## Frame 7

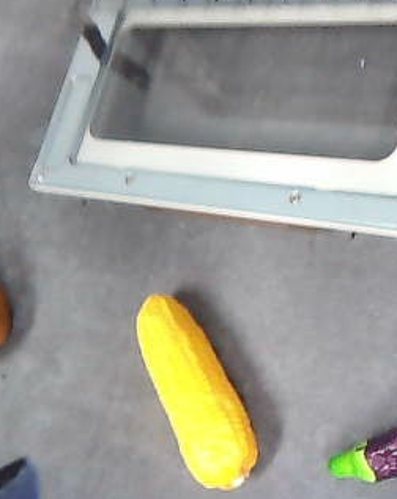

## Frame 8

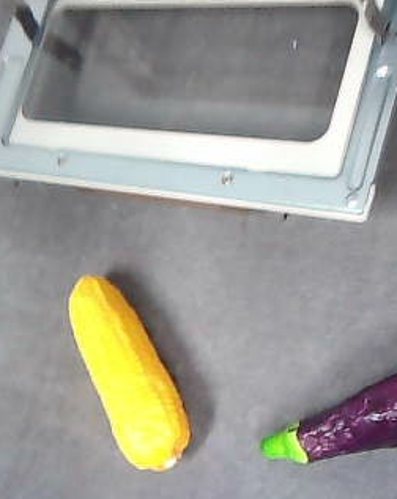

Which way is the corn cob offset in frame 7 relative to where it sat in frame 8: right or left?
right
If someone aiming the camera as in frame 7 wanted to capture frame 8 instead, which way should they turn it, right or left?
right
